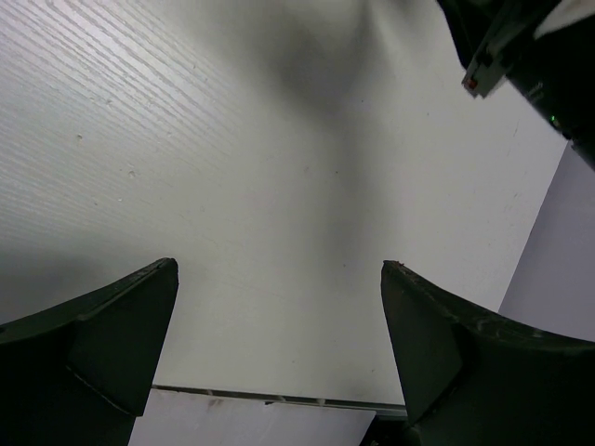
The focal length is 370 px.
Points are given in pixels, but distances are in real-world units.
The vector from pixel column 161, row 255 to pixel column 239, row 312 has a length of 90 millimeters.
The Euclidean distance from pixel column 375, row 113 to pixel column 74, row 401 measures 336 millimeters.
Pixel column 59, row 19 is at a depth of 182 millimeters.
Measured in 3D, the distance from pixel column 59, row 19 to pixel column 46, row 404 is 190 millimeters.
